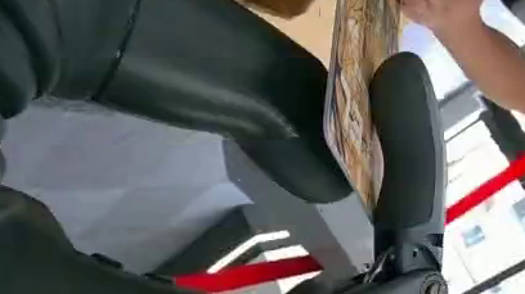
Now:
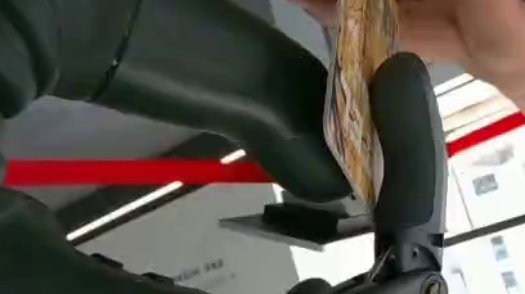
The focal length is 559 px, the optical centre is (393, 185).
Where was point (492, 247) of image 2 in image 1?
out of view
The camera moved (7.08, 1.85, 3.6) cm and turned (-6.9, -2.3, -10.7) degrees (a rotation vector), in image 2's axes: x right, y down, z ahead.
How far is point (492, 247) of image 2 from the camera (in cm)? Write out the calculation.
Match in image 1: out of view, so can't triangulate
Depth by eye ~ 337.5 cm
